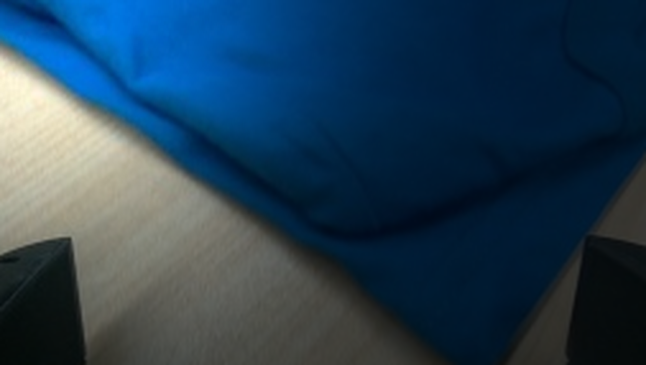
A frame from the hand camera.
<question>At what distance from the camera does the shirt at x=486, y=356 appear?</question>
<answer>The shirt at x=486, y=356 sits about 10.2 cm away.</answer>
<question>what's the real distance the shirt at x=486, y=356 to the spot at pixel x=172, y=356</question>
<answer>Approximately 5.8 cm.</answer>
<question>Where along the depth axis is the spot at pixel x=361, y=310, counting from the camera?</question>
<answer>The spot at pixel x=361, y=310 sits about 10.9 cm away.</answer>
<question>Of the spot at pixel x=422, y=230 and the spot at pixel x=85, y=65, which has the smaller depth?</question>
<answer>I'd say the spot at pixel x=422, y=230.</answer>
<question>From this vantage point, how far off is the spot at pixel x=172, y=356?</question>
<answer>The depth is 10.0 cm.</answer>
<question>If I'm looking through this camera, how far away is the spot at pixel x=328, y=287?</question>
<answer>It's roughly 11.1 cm from the lens.</answer>
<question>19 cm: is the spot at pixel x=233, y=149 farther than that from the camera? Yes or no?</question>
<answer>no</answer>
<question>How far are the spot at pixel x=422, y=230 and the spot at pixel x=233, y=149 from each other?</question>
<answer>4.3 cm</answer>
